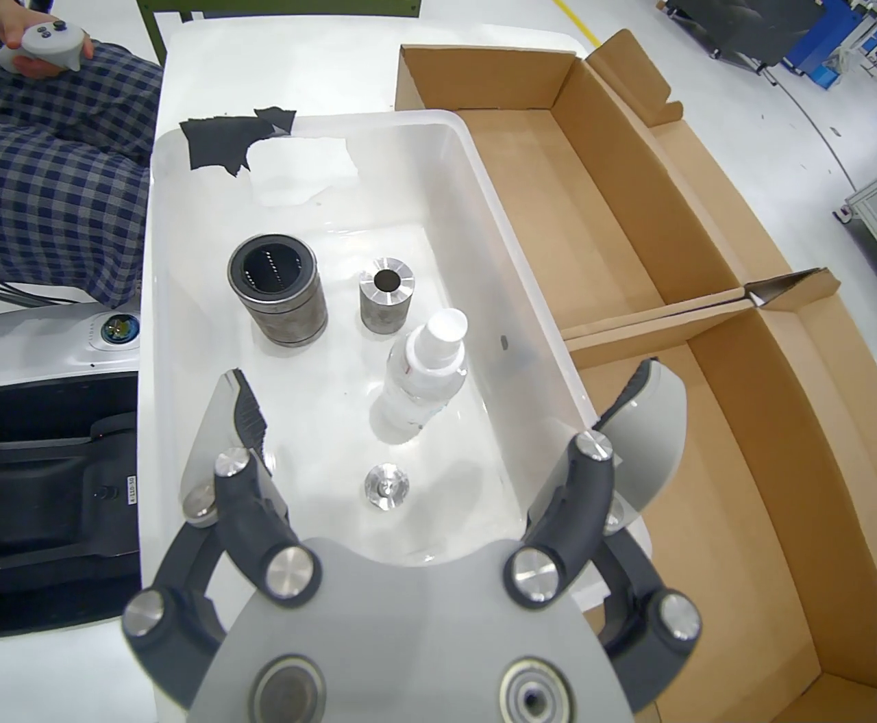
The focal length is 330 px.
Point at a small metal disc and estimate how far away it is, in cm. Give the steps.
Position in the image: (385, 485)
Edges: (370, 470), (402, 503)
Span in the image = √((402 - 370)² + (503 - 470)²) = 46 px
Physical span ≈ 3.1 cm
Depth = focal length · physical span / span in the image = 330 · 3.1 / 46 = 22.2 cm
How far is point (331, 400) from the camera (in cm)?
24.0
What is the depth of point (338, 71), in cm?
37.3
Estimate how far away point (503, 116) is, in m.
0.380
